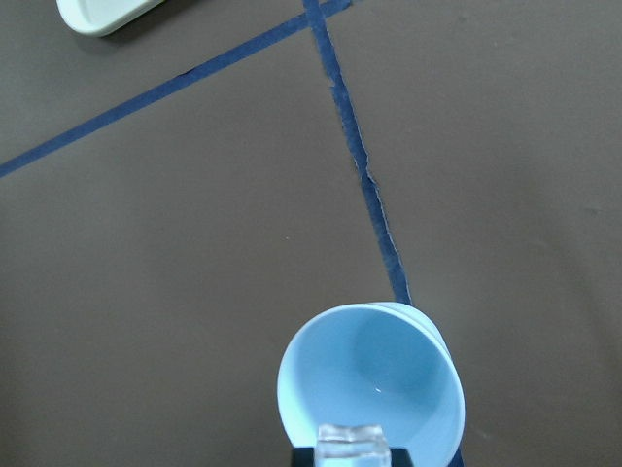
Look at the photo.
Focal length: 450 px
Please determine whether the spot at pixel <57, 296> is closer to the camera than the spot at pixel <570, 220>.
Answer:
Nope
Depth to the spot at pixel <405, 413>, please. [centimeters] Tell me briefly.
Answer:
The distance from the camera to the spot at pixel <405, 413> is 23.4 cm.
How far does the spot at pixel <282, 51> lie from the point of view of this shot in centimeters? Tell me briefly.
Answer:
The camera is separated from the spot at pixel <282, 51> by 28.6 cm.
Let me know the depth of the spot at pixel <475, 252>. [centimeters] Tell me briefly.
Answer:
The spot at pixel <475, 252> lies at roughly 24.8 cm from the camera.
